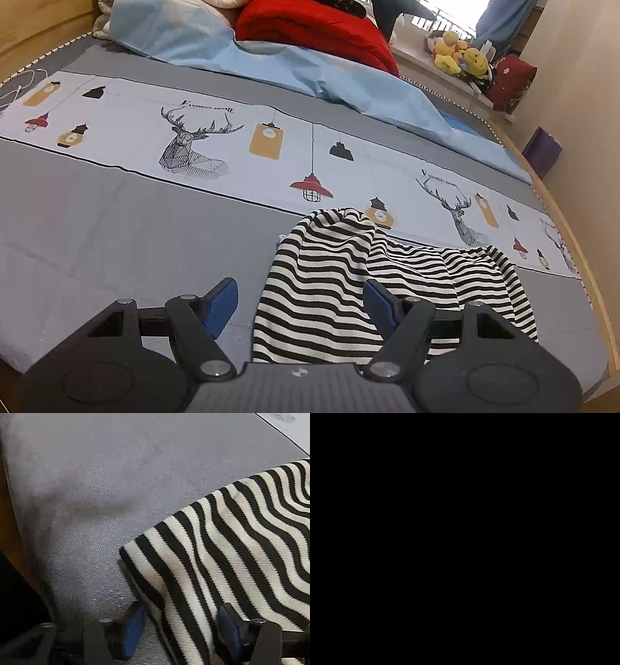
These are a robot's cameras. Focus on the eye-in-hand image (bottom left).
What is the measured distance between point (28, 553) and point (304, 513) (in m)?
0.235

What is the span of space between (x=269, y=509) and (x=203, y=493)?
0.076 meters

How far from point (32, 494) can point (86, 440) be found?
3.65 inches

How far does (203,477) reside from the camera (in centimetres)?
27.2

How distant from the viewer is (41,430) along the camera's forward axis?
0.286m

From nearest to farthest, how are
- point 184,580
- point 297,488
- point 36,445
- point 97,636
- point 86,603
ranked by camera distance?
point 97,636
point 184,580
point 86,603
point 297,488
point 36,445

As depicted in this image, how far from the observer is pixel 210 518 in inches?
7.44

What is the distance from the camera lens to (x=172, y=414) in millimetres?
340

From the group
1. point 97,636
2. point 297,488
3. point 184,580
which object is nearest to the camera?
point 97,636

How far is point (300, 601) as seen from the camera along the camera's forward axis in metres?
0.158

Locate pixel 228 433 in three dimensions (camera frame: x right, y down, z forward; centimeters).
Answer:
(9.5, -14.3, 33.1)

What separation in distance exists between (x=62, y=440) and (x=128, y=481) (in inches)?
3.94

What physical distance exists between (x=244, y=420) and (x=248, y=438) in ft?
0.173

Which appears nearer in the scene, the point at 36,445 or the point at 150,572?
the point at 150,572

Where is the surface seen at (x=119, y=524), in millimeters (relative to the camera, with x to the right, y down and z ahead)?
(-30, -12, 222)

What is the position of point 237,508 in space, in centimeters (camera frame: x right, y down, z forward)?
(6.2, -2.3, 19.5)

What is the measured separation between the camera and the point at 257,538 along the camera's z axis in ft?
0.596

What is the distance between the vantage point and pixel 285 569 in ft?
0.558

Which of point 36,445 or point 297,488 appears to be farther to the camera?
point 36,445

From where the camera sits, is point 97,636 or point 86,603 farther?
point 86,603

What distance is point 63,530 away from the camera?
0.696ft

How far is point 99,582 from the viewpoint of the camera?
185mm

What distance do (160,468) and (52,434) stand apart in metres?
0.137
